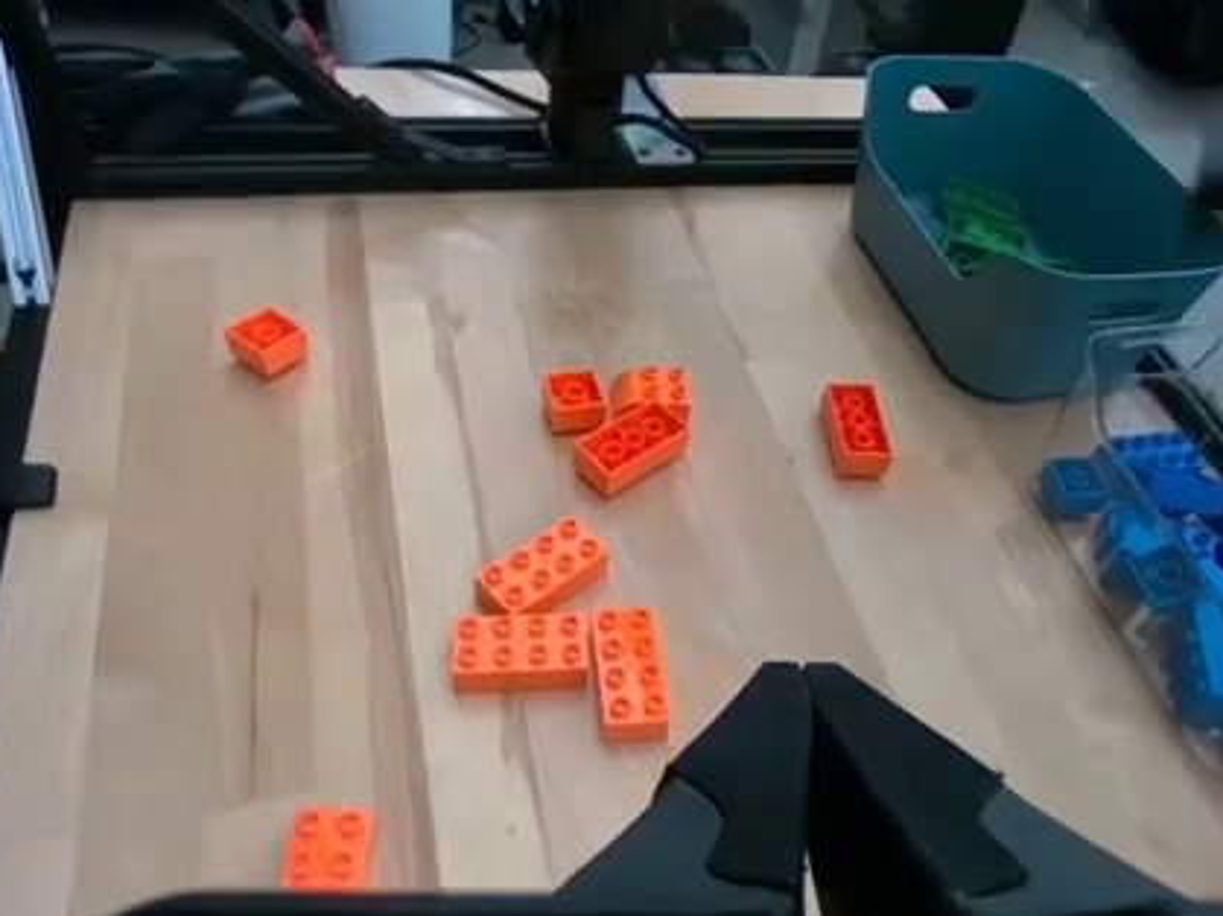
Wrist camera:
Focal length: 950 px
Would the orange-red block @ (x=847, y=406) survive a crop that discards the right half of the image?
=> No
From which side should air be blown at the orange-red block @ (x=847, y=406) to move it away from the photo's middle, left or right?
=> Left
